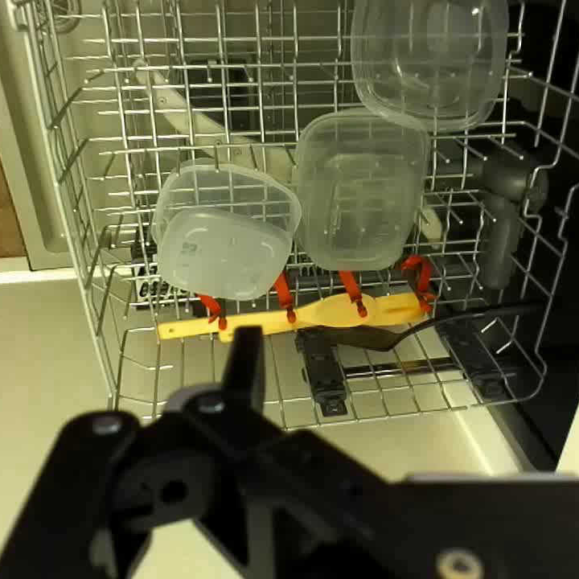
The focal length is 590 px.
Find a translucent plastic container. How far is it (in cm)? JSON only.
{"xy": [427, 43], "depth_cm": 59.8}
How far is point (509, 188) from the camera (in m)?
0.721
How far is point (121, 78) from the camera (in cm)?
66.6
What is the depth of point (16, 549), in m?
0.080
